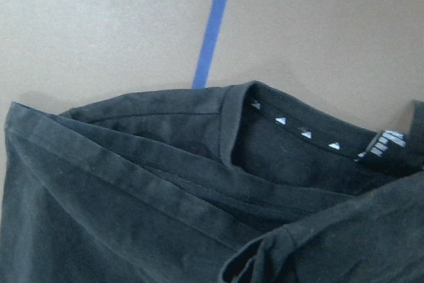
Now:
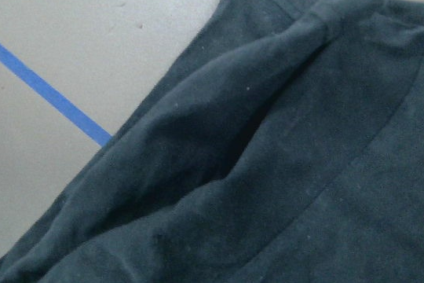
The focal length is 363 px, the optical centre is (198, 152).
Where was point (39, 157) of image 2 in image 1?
out of view
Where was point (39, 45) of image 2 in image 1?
out of view
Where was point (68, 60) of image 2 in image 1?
out of view
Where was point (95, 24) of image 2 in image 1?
out of view
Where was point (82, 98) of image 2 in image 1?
out of view
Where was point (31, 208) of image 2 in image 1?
out of view
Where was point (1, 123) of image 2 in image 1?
out of view
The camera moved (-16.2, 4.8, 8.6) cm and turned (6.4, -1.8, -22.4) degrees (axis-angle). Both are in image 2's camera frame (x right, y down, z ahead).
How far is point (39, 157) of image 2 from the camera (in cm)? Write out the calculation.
Match in image 1: out of view, so can't triangulate
Estimated depth ≈ 24.6 cm
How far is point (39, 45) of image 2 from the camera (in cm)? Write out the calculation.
Match in image 1: out of view, so can't triangulate
Estimated depth ≈ 25.4 cm
